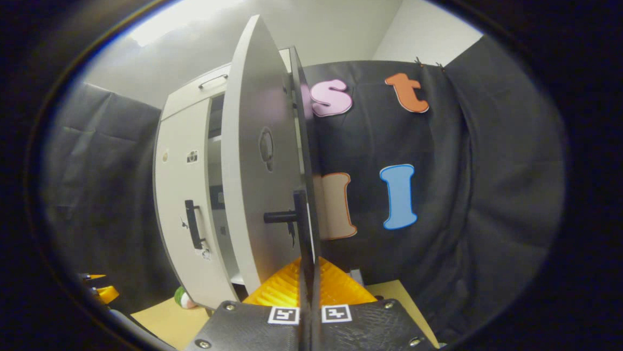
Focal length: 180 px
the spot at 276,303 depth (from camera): 72 mm.
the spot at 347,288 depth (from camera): 85 mm.
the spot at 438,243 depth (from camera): 616 mm.
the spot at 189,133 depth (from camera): 387 mm.
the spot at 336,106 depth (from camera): 708 mm.
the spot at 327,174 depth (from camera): 707 mm.
